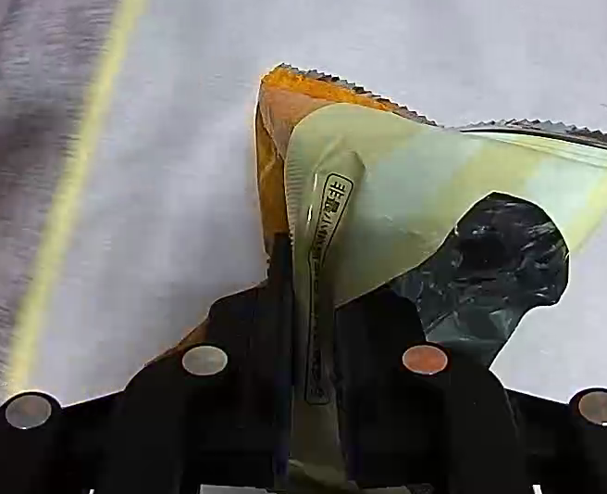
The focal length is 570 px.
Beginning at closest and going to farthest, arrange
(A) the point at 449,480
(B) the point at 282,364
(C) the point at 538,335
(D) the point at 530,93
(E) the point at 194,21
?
(A) the point at 449,480 → (B) the point at 282,364 → (C) the point at 538,335 → (D) the point at 530,93 → (E) the point at 194,21

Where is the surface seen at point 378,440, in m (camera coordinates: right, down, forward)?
(0.010, 0.027, 0.075)

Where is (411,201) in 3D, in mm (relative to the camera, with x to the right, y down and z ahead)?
(19, -8, 99)

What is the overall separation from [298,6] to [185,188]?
107 mm

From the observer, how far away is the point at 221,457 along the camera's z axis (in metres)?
0.074

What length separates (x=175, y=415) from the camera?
0.073m

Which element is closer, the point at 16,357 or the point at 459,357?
the point at 459,357

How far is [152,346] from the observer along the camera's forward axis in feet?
0.748

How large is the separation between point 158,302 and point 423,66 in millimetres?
156

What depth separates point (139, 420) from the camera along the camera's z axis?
0.235 feet

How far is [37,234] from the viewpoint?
0.824 feet

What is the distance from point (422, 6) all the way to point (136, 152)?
15.4cm

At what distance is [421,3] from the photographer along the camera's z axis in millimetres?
253

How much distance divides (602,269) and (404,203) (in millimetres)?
152

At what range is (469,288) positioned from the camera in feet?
0.330

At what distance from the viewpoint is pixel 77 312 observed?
23.6 cm

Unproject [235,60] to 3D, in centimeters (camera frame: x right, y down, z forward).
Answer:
(-3.3, -8.8, 26.0)

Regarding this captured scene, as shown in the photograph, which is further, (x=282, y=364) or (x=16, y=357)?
(x=16, y=357)

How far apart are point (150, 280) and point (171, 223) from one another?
0.026 metres

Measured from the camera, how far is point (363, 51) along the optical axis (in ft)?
0.823

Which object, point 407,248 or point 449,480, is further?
point 407,248

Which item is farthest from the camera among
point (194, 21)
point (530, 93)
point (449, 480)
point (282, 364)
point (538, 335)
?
point (194, 21)

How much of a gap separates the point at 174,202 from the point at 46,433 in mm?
182
